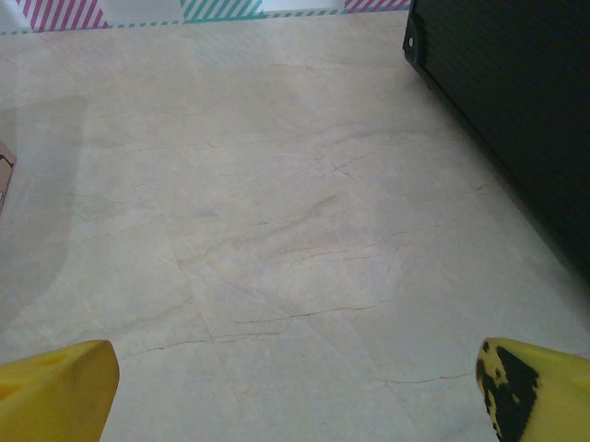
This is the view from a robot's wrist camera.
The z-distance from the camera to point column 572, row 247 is 6.3 in.
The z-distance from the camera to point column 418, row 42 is 9.8 in.
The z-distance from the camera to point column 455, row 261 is 7.0 in.
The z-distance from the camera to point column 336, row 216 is 7.9 in.
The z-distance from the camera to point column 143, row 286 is 7.1 in.
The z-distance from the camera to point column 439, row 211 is 7.8 in.
